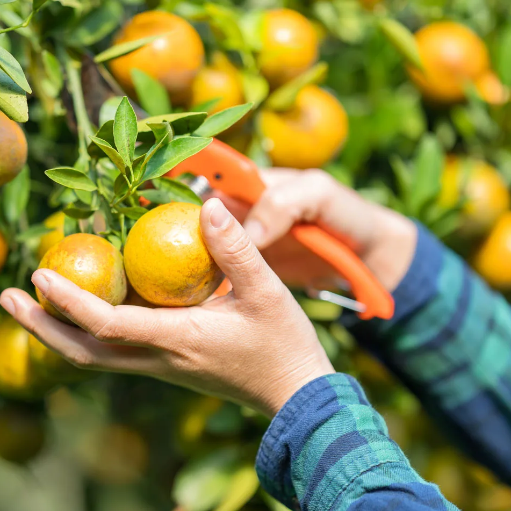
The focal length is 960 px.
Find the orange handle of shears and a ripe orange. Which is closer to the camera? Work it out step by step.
Orange handle of shears: pixel (309, 236), depth ≈ 66.3 cm
Ripe orange: pixel (170, 257), depth ≈ 47.4 cm
Comparison: 47.4 < 66.3
Closer to the camera: ripe orange
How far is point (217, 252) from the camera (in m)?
0.476
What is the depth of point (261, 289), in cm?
49.4
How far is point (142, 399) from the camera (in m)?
0.862
